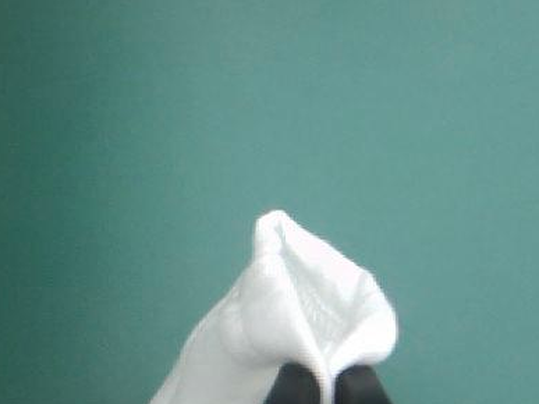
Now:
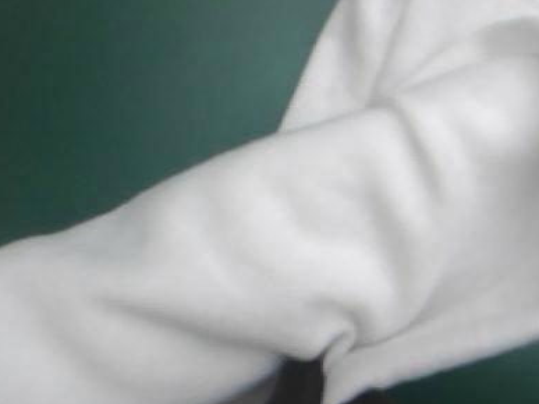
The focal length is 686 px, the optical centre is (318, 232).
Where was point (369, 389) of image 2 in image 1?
on the gripper
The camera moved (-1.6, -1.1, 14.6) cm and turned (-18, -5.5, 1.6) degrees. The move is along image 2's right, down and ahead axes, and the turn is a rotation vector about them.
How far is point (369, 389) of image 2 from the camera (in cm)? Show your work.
Match in image 1: it moves with the camera, so can't triangulate
Depth ≈ 10.7 cm
